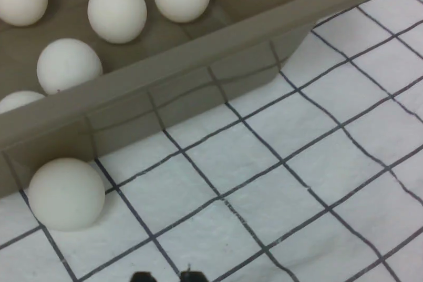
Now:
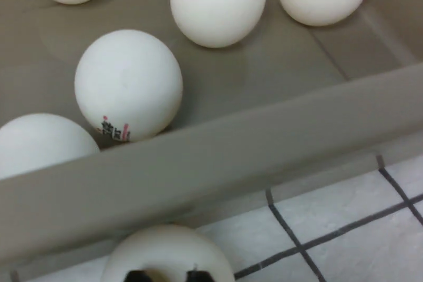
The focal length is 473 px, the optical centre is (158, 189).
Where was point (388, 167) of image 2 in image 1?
[230, 101]
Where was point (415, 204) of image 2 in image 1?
[245, 120]
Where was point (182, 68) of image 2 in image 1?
[99, 56]
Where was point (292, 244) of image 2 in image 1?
[177, 149]
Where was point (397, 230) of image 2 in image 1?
[235, 134]
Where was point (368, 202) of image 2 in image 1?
[219, 122]
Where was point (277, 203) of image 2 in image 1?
[167, 128]
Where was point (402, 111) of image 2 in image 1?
[181, 58]
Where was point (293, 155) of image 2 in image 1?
[137, 80]
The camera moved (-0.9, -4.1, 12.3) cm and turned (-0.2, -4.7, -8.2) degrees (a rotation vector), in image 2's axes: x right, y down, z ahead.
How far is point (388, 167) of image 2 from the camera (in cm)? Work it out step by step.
Match in image 1: (230, 101)
Lens distortion: small
Corrected for the turn = (230, 101) rotated by (0.2, 4.7, 8.2) degrees = (282, 112)
Shift in x = 282 − 388 = -106 px
Pixels from centre = 282 − 158 = 124 px
Depth = (focal length × move right − pixels from centre × move ahead) / shift = (473 × (-0.9) − 124 × 12.3) / (-106) = (-425.7 − 1525.2) / (-106) = -1950.9 / (-106) = 18.4 cm
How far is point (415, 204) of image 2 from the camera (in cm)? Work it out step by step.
Match in image 1: (245, 120)
Lens distortion: small
Corrected for the turn = (245, 120) rotated by (0.2, 4.7, 8.2) degrees = (295, 133)
Shift in x = 295 − 415 = -120 px
Pixels from centre = 295 − 158 = 137 px
Depth = (focal length × move right − pixels from centre × move ahead) / shift = (473 × (-0.9) − 137 × 12.3) / (-120) = (-425.7 − 1685.1) / (-120) = -2110.8 / (-120) = 17.6 cm
